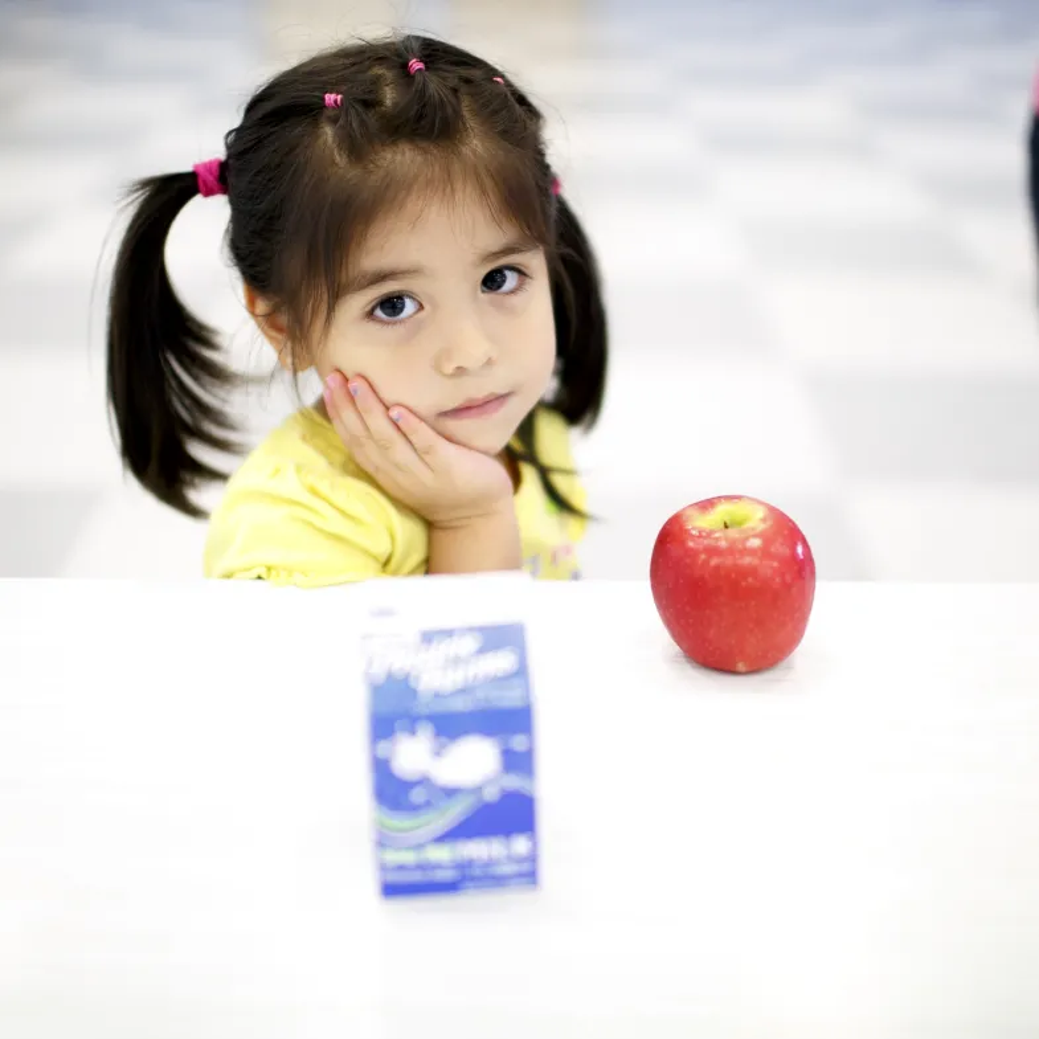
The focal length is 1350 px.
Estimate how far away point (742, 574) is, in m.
0.886
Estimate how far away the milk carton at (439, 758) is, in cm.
66.2
